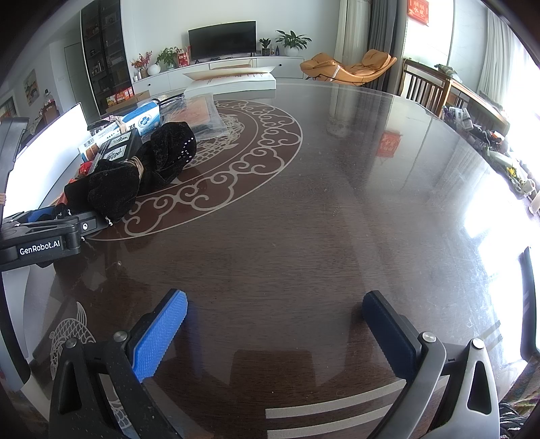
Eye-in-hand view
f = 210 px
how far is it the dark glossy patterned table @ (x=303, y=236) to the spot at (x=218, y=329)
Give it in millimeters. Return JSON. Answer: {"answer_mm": 83}
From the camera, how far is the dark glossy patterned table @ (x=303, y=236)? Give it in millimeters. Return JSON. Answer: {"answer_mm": 143}
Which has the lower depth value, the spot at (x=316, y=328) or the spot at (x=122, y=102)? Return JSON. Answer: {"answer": "spot at (x=316, y=328)"}
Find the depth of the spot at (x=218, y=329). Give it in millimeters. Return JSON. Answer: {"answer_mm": 105}
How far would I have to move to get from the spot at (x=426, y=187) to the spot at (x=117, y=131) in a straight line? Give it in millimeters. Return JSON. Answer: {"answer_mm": 410}
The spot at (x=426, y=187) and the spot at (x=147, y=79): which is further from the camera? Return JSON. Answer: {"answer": "spot at (x=147, y=79)"}
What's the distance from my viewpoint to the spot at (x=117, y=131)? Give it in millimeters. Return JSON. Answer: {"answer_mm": 212}
